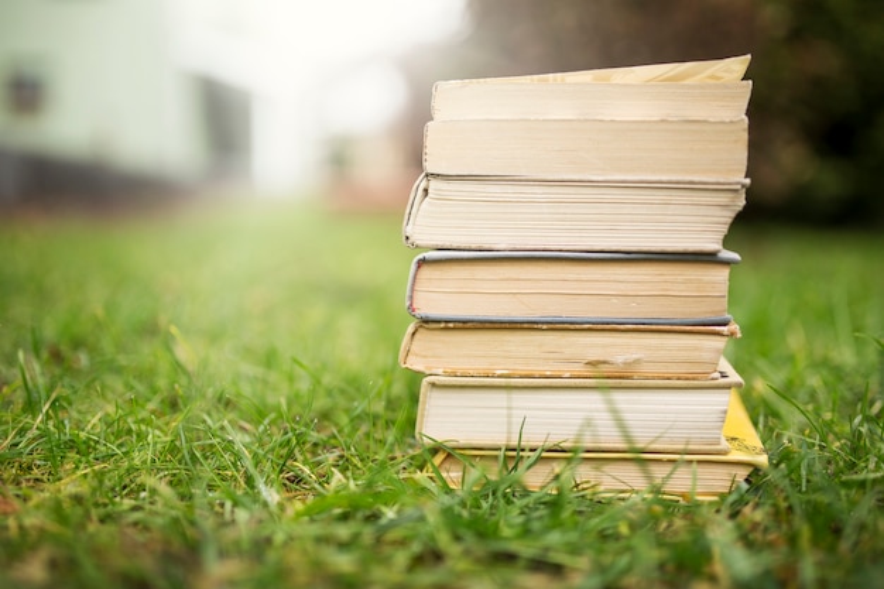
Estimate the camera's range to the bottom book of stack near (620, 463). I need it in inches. It's about 16.0 inches away.
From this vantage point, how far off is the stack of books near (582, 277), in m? 0.403 metres, roughly.
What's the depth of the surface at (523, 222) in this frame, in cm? 40.0 centimetres or so.
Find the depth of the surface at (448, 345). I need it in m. Close to 0.408 metres.
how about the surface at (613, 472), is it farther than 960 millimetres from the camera no
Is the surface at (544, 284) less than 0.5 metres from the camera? yes
